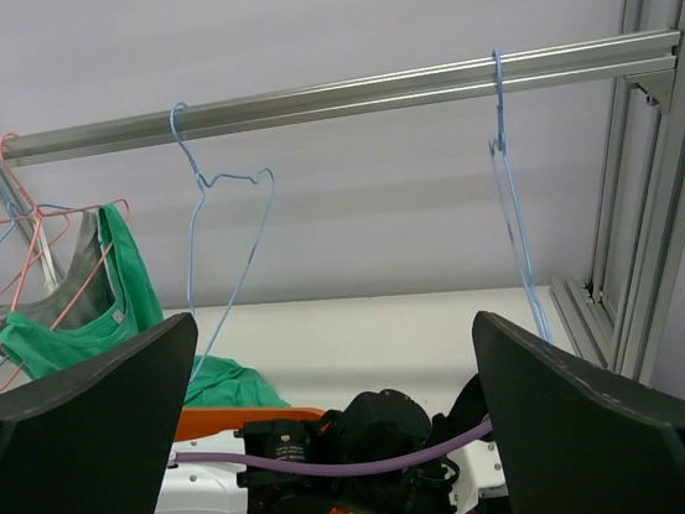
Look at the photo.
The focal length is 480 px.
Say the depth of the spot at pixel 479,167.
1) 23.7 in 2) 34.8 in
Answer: 2
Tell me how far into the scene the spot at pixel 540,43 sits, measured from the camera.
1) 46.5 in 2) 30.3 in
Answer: 2
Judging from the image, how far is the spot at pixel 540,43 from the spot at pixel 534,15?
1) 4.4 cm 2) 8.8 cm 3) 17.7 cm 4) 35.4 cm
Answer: 1
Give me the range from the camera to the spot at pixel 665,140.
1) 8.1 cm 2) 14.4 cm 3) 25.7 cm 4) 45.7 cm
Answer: 4
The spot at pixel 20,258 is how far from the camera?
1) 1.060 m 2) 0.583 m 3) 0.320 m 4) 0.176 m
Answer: 1
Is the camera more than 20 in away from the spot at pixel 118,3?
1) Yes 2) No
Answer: 1
